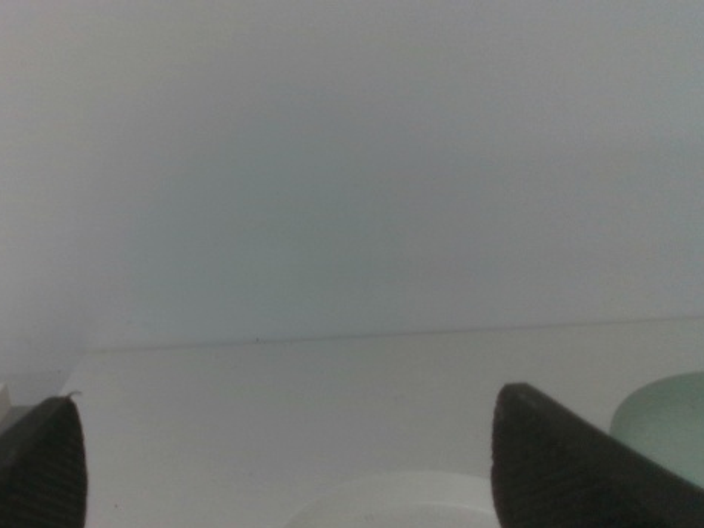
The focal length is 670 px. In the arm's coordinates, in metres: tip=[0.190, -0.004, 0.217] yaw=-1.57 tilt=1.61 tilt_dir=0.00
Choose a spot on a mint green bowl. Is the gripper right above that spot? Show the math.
Mint green bowl: at (676, 420)
Where the gripper would land: below the image
Error right in the image ≈ 0.269 m
Error up in the image ≈ 0.296 m
Image right, in the arm's axes = (cos(yaw), sin(yaw)) = (cos(-1.57), sin(-1.57)) = (0.001, -1.000)
Image up, in the arm's axes = (-sin(yaw), cos(yaw)) = (1.000, 0.001)
Move = error right · image right + error up · image up = 0.269 · (0.001, -1.000) + 0.296 · (1.000, 0.001) = (0.296, -0.269) m
Target = tip + move = (0.190, -0.004) + (0.296, -0.269) = (0.486, -0.273) m
Length of the move = √(0.296² + (-0.269)²) = 0.400 m
Lined up (within 0.02 m)? 0.400 ≥ 0.02, so no
